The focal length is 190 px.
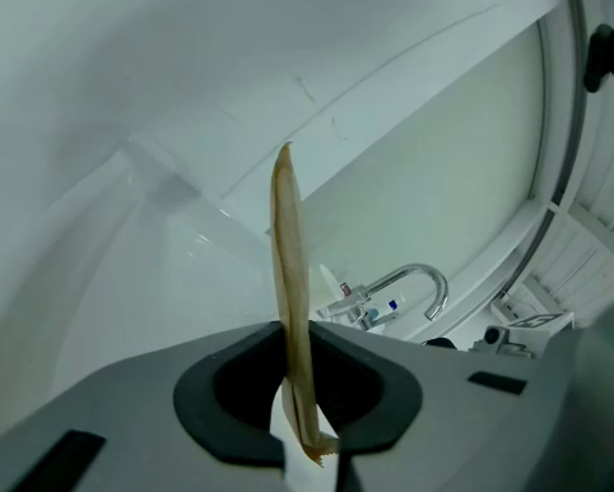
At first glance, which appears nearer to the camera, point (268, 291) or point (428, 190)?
point (268, 291)

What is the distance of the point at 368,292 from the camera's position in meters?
0.43

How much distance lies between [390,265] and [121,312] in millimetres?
886

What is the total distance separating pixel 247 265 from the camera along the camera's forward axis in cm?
30.8

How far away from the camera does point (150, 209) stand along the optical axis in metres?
0.19

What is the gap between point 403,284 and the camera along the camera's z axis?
3.355 ft

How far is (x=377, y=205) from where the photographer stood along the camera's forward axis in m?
0.58

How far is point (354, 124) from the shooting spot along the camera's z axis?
0.25 meters

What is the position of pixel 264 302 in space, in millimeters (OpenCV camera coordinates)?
(-64, 87, 283)

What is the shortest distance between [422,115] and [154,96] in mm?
611

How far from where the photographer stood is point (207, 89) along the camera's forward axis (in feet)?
0.55

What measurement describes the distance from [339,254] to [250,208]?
428mm

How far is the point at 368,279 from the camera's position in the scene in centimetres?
83.5

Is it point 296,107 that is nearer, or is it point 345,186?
point 296,107

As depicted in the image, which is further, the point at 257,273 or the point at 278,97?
the point at 257,273

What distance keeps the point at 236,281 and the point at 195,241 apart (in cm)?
7.8

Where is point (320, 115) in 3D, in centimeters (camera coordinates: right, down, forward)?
(2.1, -17.8, 23.0)
